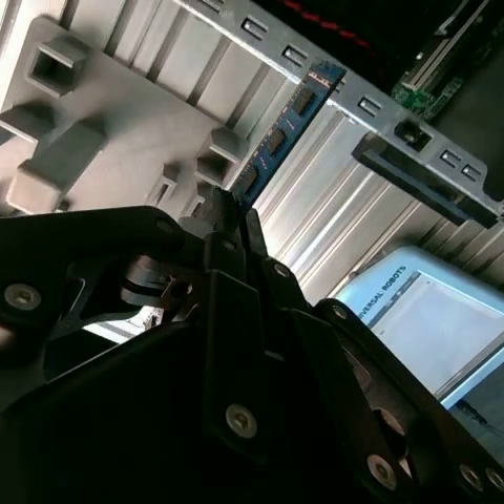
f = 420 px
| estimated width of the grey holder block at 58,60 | 40 mm |
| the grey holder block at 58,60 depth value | 329 mm |
